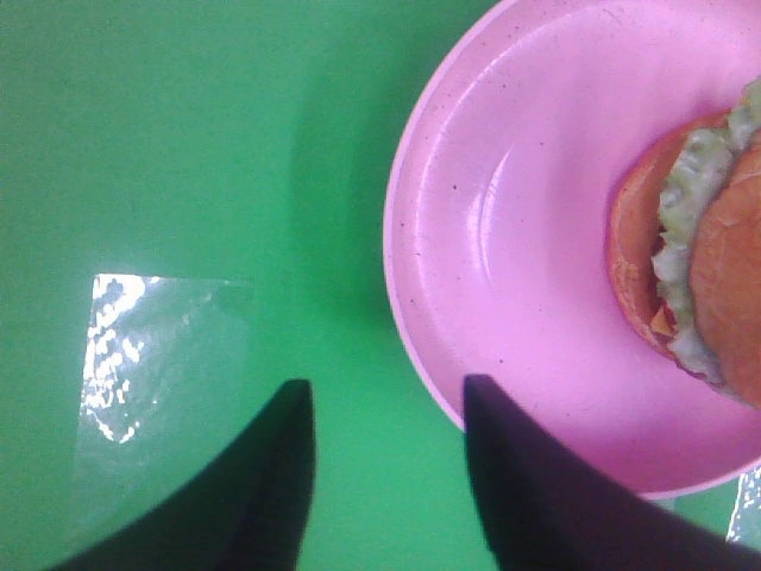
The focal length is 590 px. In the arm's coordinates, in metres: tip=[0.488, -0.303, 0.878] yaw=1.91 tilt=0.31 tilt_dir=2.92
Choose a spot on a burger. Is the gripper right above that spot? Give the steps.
Burger: pixel (714, 263)
Where the gripper would land: (323, 312)
Gap right in the image ≈ 0.115 m
Gap up in the image ≈ 0.026 m
Image right, in the arm's axes = (cos(yaw), sin(yaw)) = (cos(1.91), sin(1.91)) = (-0.333, 0.943)
Image up, in the arm's axes = (-sin(yaw), cos(yaw)) = (-0.943, -0.333)
Move = gap right * image right + gap up * image up = 0.115 * (-0.333, 0.943) + 0.026 * (-0.943, -0.333) = (-0.063, 0.100) m
Goal = tip + move = (0.488, -0.303) + (-0.063, 0.100) = (0.425, -0.203) m
Length of the move = sqrt((-0.063)^2 + 0.100^2) = 0.118 m
Lined up (within 0.02 m)? 0.118 >= 0.02, so no
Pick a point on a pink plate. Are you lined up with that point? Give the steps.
Pink plate: pixel (523, 238)
Where the gripper would land: (323, 312)
Gap right in the image ≈ 0.078 m
Gap up in the image ≈ 0.031 m
Image right, in the arm's axes = (cos(yaw), sin(yaw)) = (cos(1.91), sin(1.91)) = (-0.333, 0.943)
Image up, in the arm's axes = (-sin(yaw), cos(yaw)) = (-0.943, -0.333)
Move = gap right * image right + gap up * image up = 0.078 * (-0.333, 0.943) + 0.031 * (-0.943, -0.333) = (-0.055, 0.063) m
Goal = tip + move = (0.488, -0.303) + (-0.055, 0.063) = (0.433, -0.240) m
Length of the move = sqrt((-0.055)^2 + 0.063^2) = 0.084 m
Lined up (within 0.02 m)? 0.084 >= 0.02, so no
